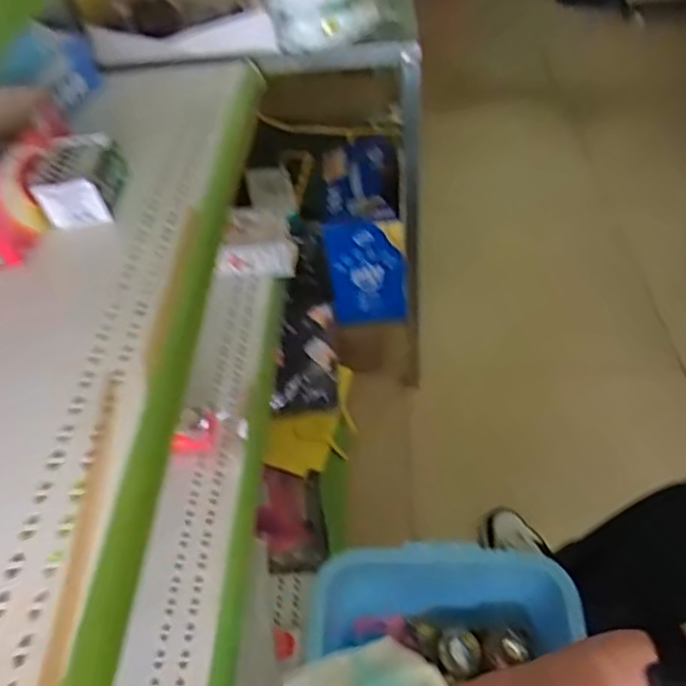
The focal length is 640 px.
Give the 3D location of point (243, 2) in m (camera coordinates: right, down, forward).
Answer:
(-0.141, -0.480, 0.900)

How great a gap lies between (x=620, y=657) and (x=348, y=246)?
79.4 centimetres

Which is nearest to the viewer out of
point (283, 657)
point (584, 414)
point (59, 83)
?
point (59, 83)

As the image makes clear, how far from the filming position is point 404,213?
1050 millimetres

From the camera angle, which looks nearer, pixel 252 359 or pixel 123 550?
pixel 123 550

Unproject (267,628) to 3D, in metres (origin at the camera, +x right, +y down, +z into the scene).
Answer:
(-0.108, 0.405, 0.908)

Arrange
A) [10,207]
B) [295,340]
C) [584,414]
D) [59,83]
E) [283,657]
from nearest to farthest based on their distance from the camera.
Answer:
[10,207], [59,83], [283,657], [295,340], [584,414]

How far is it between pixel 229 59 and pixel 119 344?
0.498 meters

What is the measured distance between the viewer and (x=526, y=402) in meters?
1.807

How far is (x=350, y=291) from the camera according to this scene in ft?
3.784

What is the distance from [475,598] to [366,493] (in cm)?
31.2

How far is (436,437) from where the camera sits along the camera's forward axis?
188.1 centimetres

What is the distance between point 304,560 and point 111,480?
0.599 m

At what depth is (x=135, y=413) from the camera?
18.22 inches

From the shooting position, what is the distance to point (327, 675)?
35.5 centimetres

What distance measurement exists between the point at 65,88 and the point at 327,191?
1.513 feet

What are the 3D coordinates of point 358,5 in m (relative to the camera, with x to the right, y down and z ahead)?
(0.019, -0.429, 0.812)

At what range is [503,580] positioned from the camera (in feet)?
2.800

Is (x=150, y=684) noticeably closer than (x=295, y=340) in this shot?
Yes

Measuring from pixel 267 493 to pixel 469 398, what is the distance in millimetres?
1093

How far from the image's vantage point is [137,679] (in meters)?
0.607

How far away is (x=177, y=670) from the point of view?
0.608m
